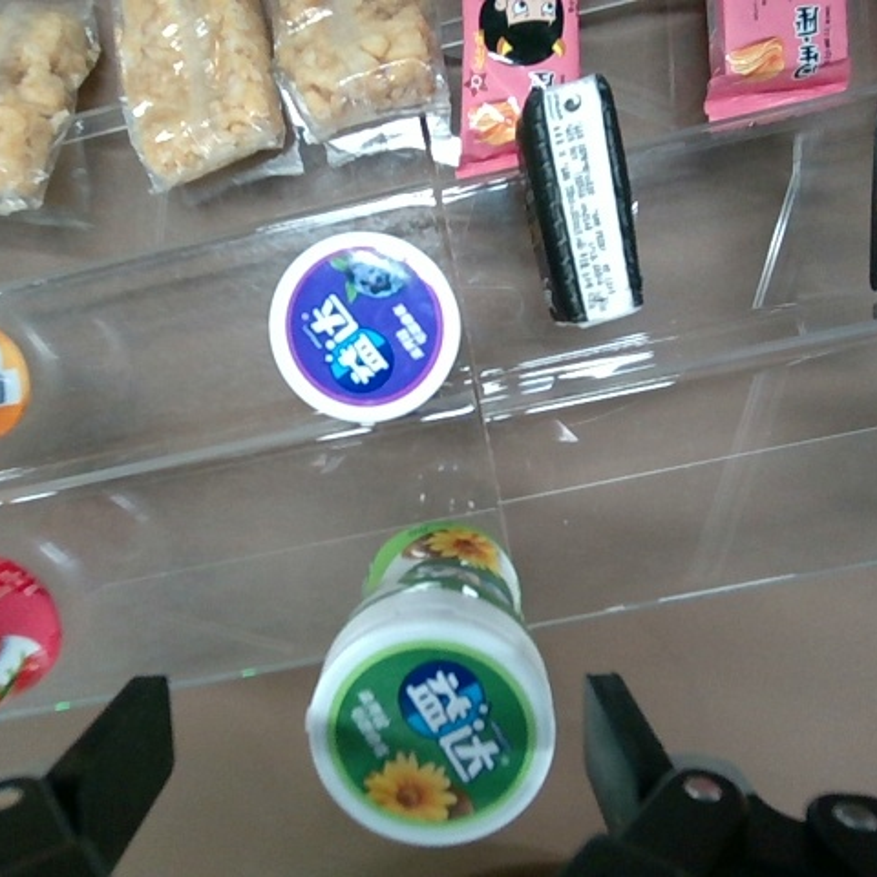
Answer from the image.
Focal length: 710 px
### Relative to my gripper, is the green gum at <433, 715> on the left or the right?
right

